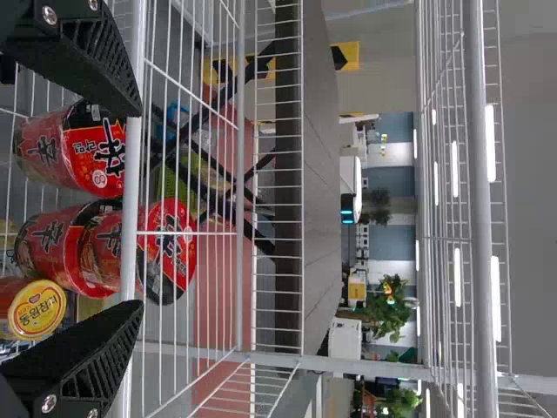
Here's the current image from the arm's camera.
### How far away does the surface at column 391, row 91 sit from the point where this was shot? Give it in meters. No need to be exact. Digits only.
1.9

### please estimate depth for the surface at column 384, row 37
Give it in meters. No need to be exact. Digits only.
1.5

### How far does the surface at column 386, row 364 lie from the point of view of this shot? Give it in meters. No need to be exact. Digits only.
0.5

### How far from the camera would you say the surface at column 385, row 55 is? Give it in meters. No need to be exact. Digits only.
1.5

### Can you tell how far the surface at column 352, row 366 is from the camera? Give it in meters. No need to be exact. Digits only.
0.5

